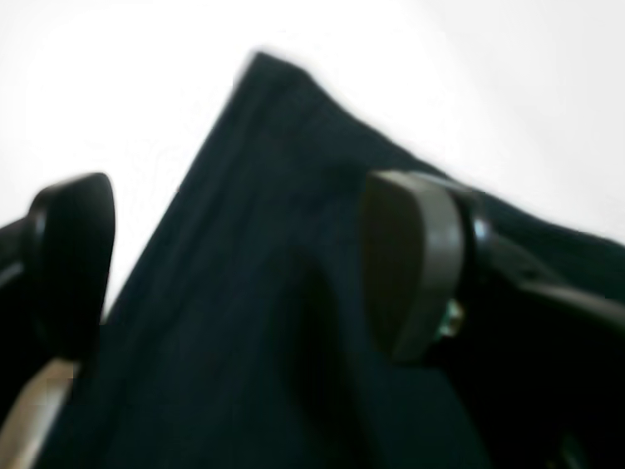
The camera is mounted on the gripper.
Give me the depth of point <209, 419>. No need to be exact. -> It's 15 cm away.
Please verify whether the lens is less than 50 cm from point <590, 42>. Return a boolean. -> True
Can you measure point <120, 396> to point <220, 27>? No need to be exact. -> Somewhere around 14 cm.
